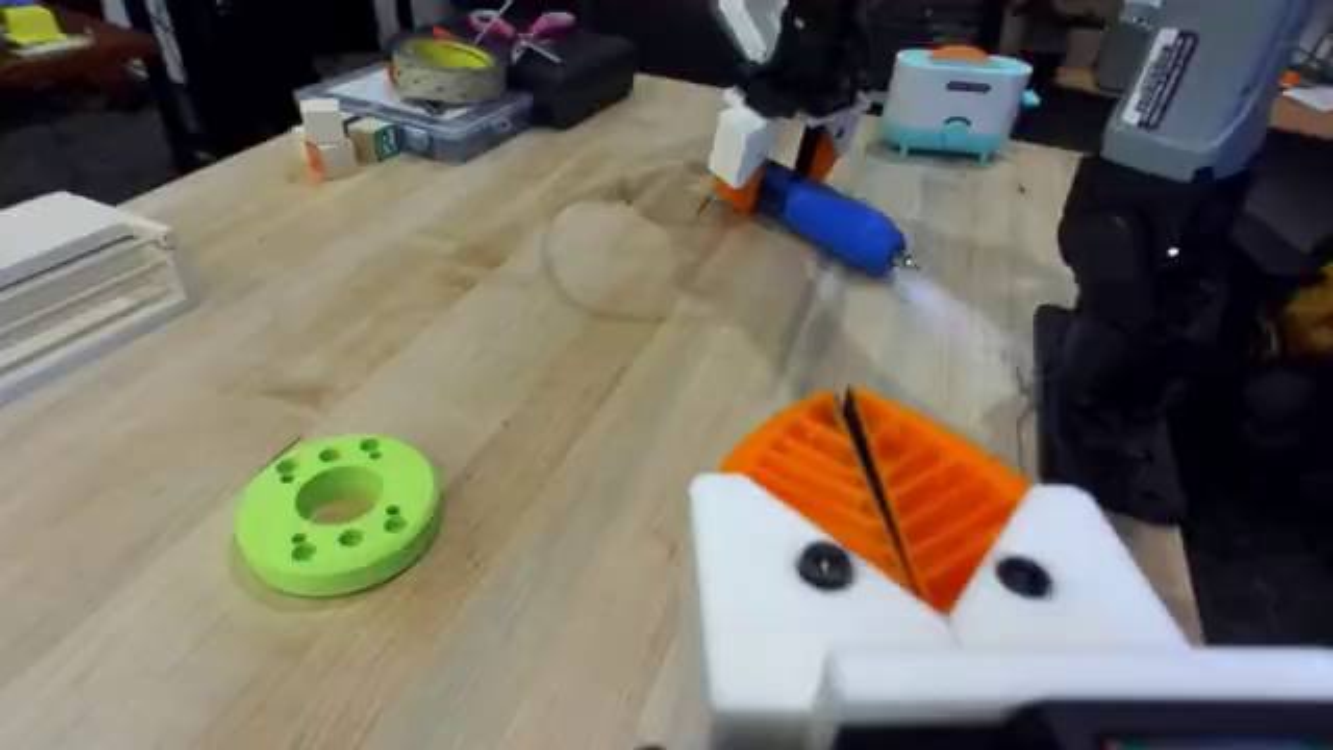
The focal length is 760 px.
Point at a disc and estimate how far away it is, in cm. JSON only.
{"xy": [338, 507], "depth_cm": 36.5}
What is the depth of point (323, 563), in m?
0.319
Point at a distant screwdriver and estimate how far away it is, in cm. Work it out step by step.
Location: (834, 217)
Edge pixels: (815, 247), (841, 195)
Apparent span = sqrt((841 - 815)**2 + (247 - 195)**2) = 58 px
Actual span ~ 4.4 cm
Distance from the camera = focal length * actual span / apparent span = 760 * 4.4 / 58 = 57.7 cm
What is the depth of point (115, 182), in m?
2.542
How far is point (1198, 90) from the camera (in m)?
0.334
